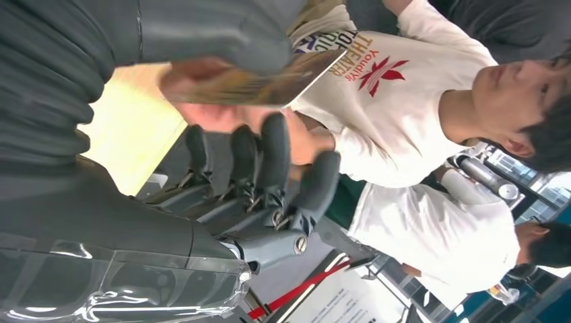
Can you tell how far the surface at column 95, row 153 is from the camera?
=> 45.1 cm
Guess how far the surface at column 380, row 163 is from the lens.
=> 68.5 cm
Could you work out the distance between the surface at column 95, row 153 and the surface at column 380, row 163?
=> 57.2 cm
